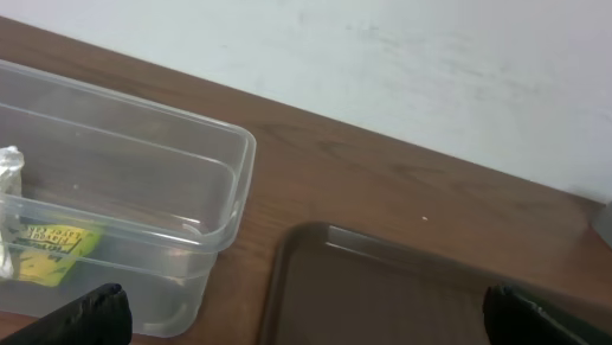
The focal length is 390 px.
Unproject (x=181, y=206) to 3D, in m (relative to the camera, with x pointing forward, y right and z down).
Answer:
(0.331, -0.107, 0.030)

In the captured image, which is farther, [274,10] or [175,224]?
[274,10]

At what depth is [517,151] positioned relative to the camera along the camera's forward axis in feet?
2.109

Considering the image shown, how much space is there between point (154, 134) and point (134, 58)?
0.353 meters

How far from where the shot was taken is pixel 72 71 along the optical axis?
0.496 m

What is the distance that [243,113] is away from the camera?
21.43 inches

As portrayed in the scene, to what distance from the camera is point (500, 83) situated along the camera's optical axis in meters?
0.585

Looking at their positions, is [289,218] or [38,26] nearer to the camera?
[289,218]

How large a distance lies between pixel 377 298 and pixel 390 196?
0.174 metres

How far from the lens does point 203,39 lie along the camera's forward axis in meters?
0.570

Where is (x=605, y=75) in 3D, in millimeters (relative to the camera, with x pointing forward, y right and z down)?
(573, 451, -146)

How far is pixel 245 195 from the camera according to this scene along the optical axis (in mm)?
236

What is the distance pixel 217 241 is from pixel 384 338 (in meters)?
0.173

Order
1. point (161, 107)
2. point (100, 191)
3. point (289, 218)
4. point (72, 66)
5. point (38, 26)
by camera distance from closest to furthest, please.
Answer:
point (161, 107)
point (100, 191)
point (289, 218)
point (72, 66)
point (38, 26)

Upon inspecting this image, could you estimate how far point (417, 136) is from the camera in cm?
63.8

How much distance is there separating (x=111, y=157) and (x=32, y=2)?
1.374 ft

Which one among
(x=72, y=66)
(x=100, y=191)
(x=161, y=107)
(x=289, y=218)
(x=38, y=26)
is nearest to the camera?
(x=161, y=107)

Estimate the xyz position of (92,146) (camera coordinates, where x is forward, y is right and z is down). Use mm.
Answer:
(302, -169, -21)

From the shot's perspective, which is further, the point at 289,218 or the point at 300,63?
the point at 300,63

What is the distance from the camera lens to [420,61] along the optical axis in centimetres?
57.3

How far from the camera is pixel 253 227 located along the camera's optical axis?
1.173 feet

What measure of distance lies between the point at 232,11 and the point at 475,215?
0.438 m

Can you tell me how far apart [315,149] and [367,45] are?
0.181m
